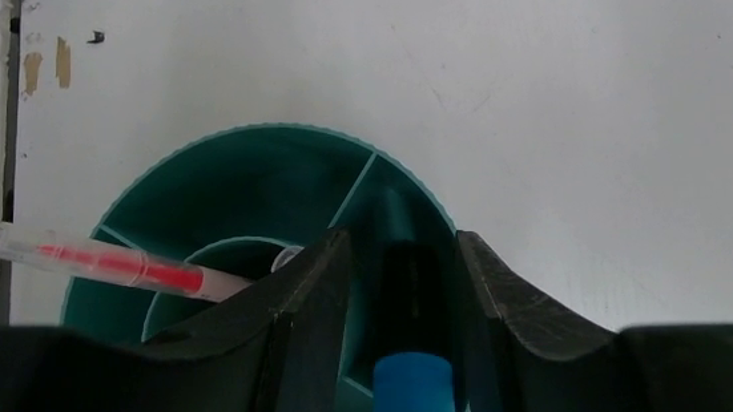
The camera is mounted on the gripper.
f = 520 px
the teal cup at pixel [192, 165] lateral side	left
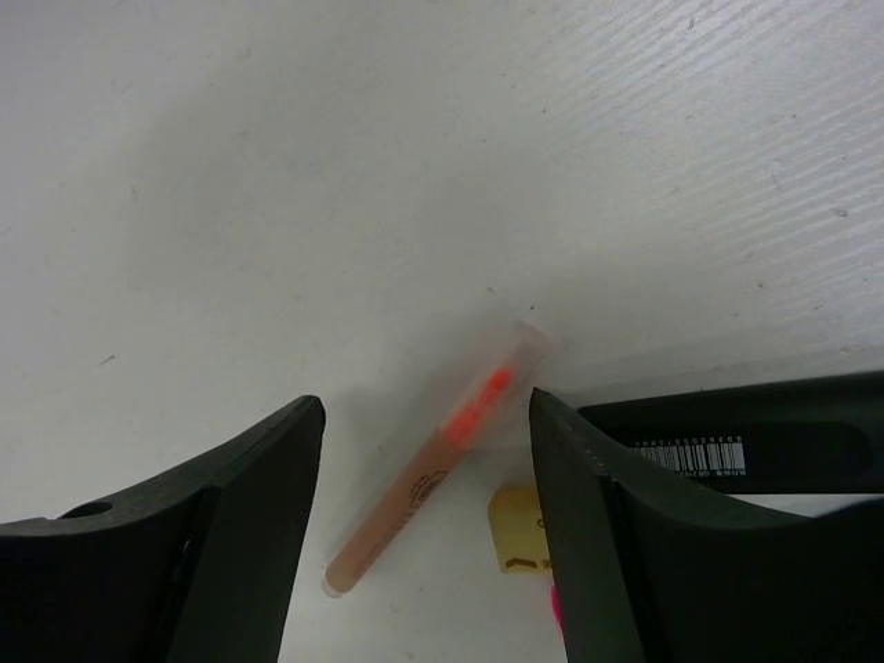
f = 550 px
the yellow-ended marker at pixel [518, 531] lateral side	right
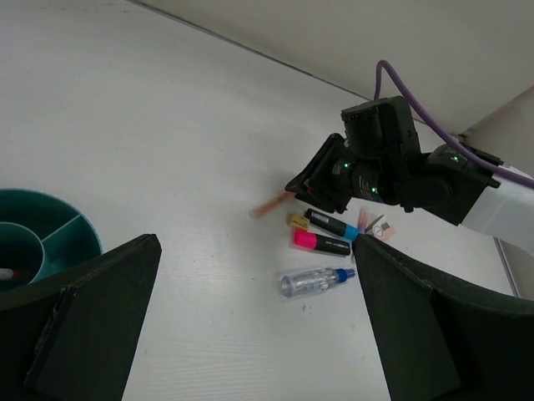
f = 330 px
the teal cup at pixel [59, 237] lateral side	left
